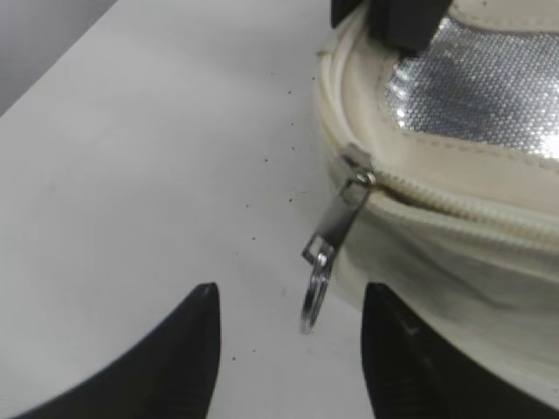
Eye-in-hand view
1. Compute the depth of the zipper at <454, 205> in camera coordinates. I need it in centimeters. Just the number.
10.5
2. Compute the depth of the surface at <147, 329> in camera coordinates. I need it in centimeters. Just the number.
25.0
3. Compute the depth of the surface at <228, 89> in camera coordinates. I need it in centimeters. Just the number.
32.4
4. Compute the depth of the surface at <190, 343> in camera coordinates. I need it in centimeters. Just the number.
9.0
